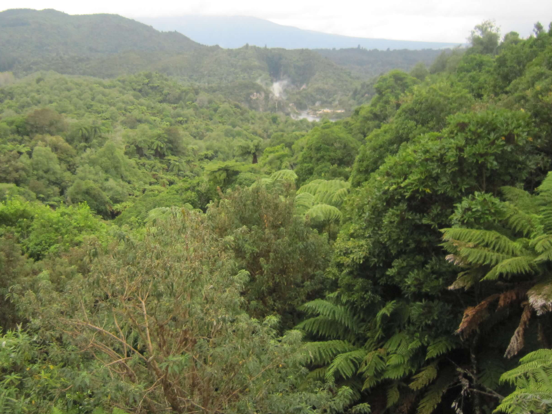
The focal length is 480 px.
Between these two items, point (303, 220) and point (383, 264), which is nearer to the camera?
point (383, 264)

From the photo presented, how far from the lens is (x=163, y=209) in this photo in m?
12.9

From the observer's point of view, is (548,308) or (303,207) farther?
(303,207)

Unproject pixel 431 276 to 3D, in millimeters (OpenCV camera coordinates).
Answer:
(1881, 847, 6324)

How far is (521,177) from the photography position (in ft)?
23.6

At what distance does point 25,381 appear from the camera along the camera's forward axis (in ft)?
12.4

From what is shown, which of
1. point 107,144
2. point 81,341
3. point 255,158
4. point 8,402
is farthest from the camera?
point 107,144

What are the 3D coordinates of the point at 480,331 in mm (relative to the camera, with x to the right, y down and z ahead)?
(2337, 1432, 6068)

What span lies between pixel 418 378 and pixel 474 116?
11.7 ft

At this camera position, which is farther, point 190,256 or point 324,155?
point 324,155

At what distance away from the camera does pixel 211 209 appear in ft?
26.6

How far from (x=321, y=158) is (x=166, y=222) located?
16297mm

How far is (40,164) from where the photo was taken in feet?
134

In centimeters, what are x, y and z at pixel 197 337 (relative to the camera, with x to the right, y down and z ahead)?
(-69, 112, 411)

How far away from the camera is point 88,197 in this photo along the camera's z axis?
3672cm

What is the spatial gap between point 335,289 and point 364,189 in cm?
161

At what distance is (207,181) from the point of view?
62.9 ft

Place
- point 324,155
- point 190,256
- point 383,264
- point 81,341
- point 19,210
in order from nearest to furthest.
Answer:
point 81,341, point 190,256, point 383,264, point 19,210, point 324,155

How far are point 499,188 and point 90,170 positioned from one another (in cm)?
4080

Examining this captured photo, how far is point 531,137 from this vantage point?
25.1 feet

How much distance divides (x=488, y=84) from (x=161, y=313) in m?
22.0

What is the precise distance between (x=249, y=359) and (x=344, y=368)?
7.71ft

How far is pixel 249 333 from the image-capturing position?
173 inches
